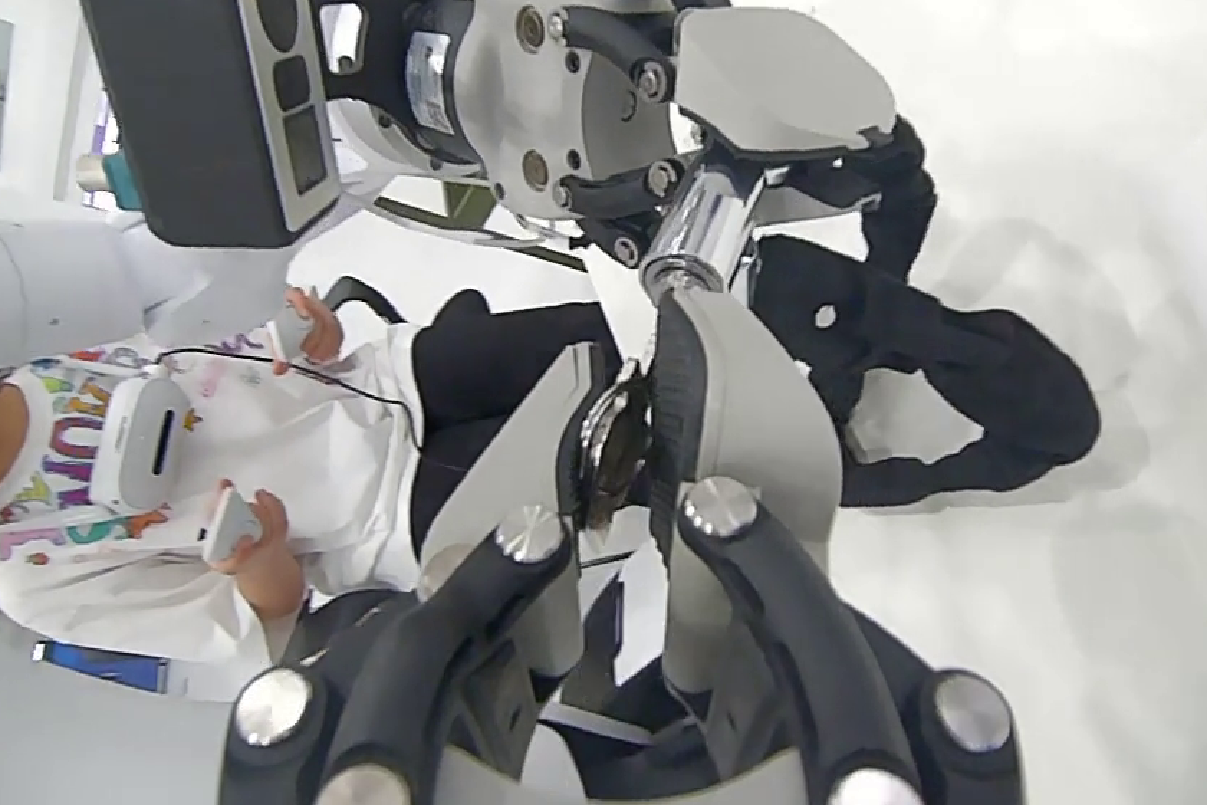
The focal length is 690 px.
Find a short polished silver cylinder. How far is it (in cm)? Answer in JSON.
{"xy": [703, 239], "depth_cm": 14.4}
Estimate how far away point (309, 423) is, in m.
0.87
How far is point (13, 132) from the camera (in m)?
5.32
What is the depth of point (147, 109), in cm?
13.0
